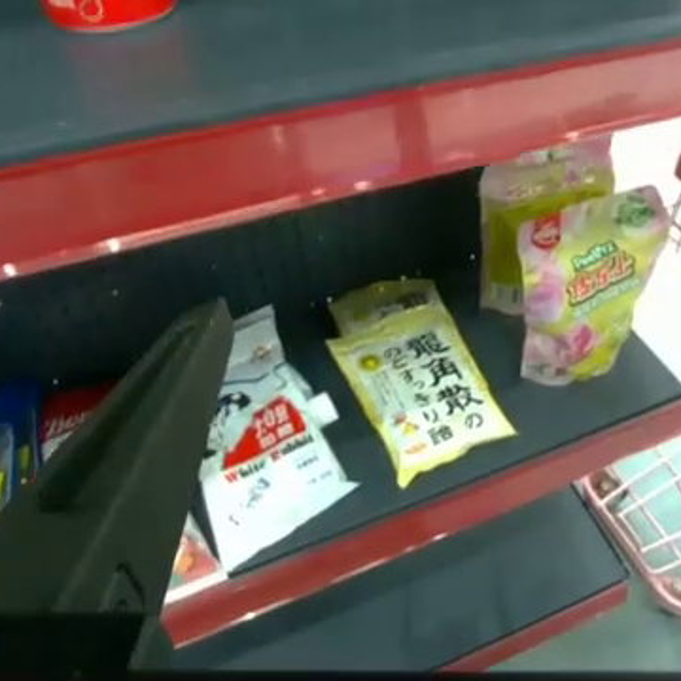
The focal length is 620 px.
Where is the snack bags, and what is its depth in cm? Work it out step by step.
Pixel: (420, 379)
Opposite edges: (365, 415), (472, 361)
Apparent size = sqrt((472 - 365)^2 + (415 - 361)^2) = 120 px
True size ≈ 13.0 cm
Depth = focal length * true size / apparent size = 620 * 13.0 / 120 = 67.2 cm
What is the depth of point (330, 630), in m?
0.889
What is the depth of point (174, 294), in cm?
65.9
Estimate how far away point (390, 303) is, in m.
0.743
